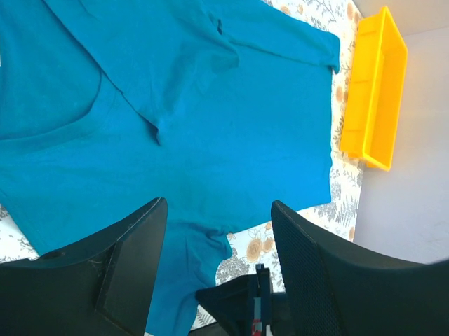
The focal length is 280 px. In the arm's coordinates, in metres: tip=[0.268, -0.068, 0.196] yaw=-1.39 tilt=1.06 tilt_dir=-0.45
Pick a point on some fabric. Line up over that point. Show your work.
Fabric: at (231, 157)
Where the gripper would land: (89, 176)
Offset right in the picture ≈ 0.208 m
Offset up in the picture ≈ 0.013 m
Picture right, in the arm's axes = (cos(yaw), sin(yaw)) = (cos(-1.39), sin(-1.39)) = (0.180, -0.984)
Picture up, in the arm's axes = (-sin(yaw), cos(yaw)) = (0.984, 0.180)
Move = offset right · picture right + offset up · picture up = 0.208 · (0.180, -0.984) + 0.013 · (0.984, 0.180) = (0.050, -0.202) m
Goal = tip + move = (0.268, -0.068) + (0.050, -0.202) = (0.318, -0.270) m
Distance to move = √(0.050² + (-0.202)²) = 0.208 m
Lined up before moving (within 0.02 m)? 0.208 ≥ 0.02, so no
